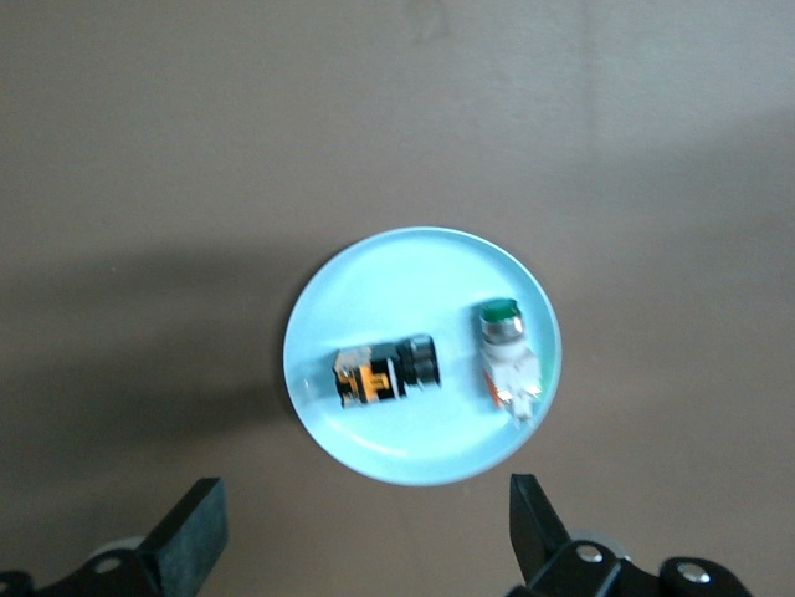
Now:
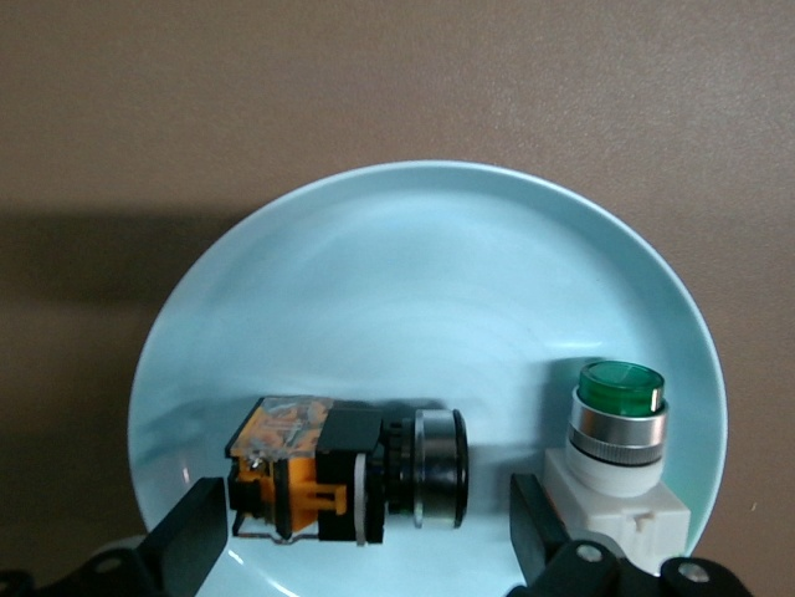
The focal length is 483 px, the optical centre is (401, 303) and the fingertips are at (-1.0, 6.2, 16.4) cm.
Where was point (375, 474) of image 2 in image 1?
[397, 368]
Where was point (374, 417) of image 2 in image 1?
[392, 345]
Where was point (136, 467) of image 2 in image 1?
[290, 389]
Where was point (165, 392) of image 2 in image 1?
[296, 354]
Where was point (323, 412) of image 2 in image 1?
[369, 349]
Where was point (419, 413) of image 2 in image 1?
[412, 340]
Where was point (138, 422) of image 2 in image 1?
[288, 369]
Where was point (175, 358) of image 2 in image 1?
[298, 338]
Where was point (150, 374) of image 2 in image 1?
[289, 347]
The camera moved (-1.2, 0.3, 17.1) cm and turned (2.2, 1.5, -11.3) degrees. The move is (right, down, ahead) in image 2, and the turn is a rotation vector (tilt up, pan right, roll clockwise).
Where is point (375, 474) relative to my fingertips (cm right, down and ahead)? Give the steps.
Same point in image 1: (397, 368)
Lens distortion: small
With the camera's turn undone = (397, 368) rotated by (-2.2, -1.5, 11.3) degrees = (370, 384)
Parallax in y = 384 - 474 = -90 px
Pixels from centre = 384 - 303 = 81 px
Depth = (focal length · move down - pixels from centre · move ahead) / parallax = (483 · 0.3 - 81 · 17.1) / (-90) = (144.9 - 1385.1) / (-90) = -1240.2 / (-90) = 13.8 cm
Right of the camera = (x - centre x) · depth / focal length = (375 - 401) · 13.8 / 483 = -0.7 cm
Down from the camera = (y - centre y) · depth / focal length = (474 - 303) · 13.8 / 483 = 4.9 cm
From the fingertips = (right, down, depth) - fingertips = (-0.7, 4.9, 13.8) - (-1.0, 6.2, 16.4) = (0.3, -1.3, -2.6) cm
Would the fingertips close on that exact spot? maybe
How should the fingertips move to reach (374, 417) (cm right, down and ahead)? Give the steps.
Same point in image 1: (392, 345)
Lens distortion: small
With the camera's turn undone = (392, 345) rotated by (-2.2, -1.5, 11.3) degrees = (369, 360)
Parallax in y = 360 - 417 = -57 px
Pixels from centre = 360 - 303 = 57 px
Depth = (focal length · move down - pixels from centre · move ahead) / parallax = (483 · 0.3 - 57 · 17.1) / (-57) = (144.9 - 974.7) / (-57) = -829.8 / (-57) = 14.6 cm
Right of the camera = (x - centre x) · depth / focal length = (374 - 401) · 14.6 / 483 = -0.8 cm
Down from the camera = (y - centre y) · depth / focal length = (417 - 303) · 14.6 / 483 = 3.4 cm
From the fingertips = (right, down, depth) - fingertips = (-0.8, 3.4, 14.6) - (-1.0, 6.2, 16.4) = (0.2, -2.8, -1.8) cm
Would the fingertips close on that exact spot? no
